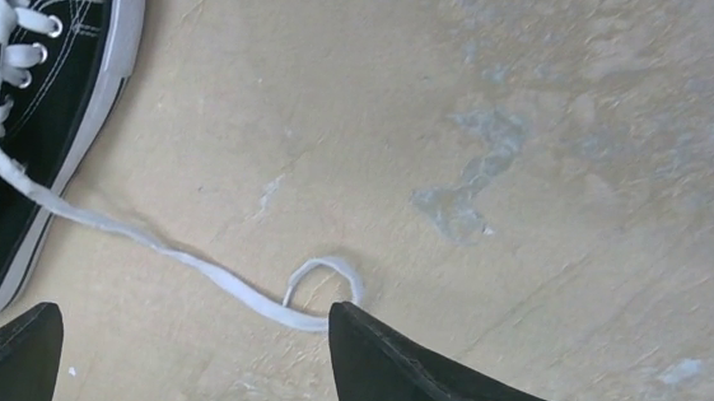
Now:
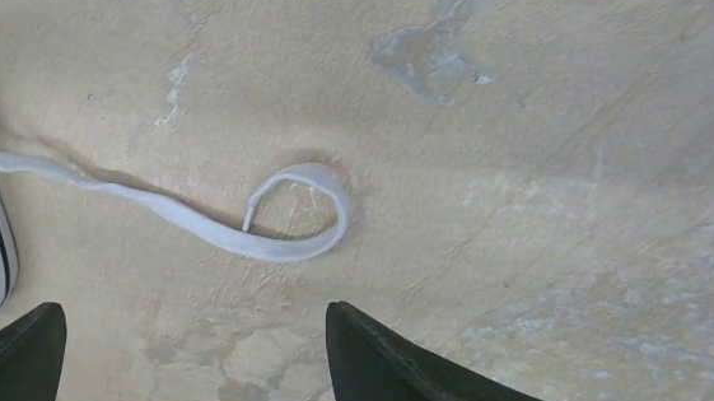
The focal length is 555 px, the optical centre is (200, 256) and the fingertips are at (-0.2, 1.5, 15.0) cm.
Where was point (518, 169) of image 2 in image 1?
[508, 300]
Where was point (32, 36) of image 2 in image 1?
[170, 139]
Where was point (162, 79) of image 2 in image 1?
[258, 188]
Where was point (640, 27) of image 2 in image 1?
[594, 216]
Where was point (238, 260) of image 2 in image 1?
[283, 337]
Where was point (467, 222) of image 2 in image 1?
[467, 334]
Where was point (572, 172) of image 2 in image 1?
[546, 309]
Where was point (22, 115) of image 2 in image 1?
[143, 192]
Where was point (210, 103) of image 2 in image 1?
[290, 211]
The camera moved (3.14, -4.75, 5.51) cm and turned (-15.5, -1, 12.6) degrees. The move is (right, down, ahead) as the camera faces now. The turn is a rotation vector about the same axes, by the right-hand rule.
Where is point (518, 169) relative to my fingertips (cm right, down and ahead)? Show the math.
Same point in image 1: (508, 300)
Lens distortion: small
Without the rotation = (508, 300) rotated by (15.5, 1, -12.6) degrees = (516, 76)
Disparity in y = 76 - 169 = -93 px
Pixels from centre = 76 - 256 = -180 px
Depth = (focal length · move down - pixels from centre · move ahead) / disparity = (555 · (-4.75) - (-180) · 5.51) / (-93) = (-2636.25 - (-991.8)) / (-93) = -1644.45 / (-93) = 17.7 cm
Right of the camera ≈ 10.3 cm
Down from the camera ≈ -2.8 cm
Offset = (right, down, depth) - fingertips = (10.3, -2.8, 17.7) - (-0.2, 1.5, 15.0) = (10.5, -4.3, 2.7) cm
Between the fingers? no
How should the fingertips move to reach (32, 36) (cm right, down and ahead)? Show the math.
Same point in image 1: (170, 139)
Lens distortion: small
Without the rotation = (170, 139) rotated by (15.5, 1, -12.6) degrees = (132, -20)
Disparity in x = 132 - 32 = 100 px
Pixels from centre = 132 - 200 = -68 px
Depth = (focal length · move right - pixels from centre · move ahead) / disparity = (555 · 3.14 - (-68) · 5.51) / 100 = (1742.7 - (-374.68)) / 100 = 2117.38 / 100 = 21.2 cm
Right of the camera = (x - centre x) · depth / focal length = (32 - 200) · 21.2 / 555 = -6.4 cm
Down from the camera = (y - centre y) · depth / focal length = (36 - 256) · 21.2 / 555 = -8.4 cm
Offset = (right, down, depth) - fingertips = (-6.4, -8.4, 21.2) - (-0.2, 1.5, 15.0) = (-6.2, -9.9, 6.2) cm
Between the fingers? no
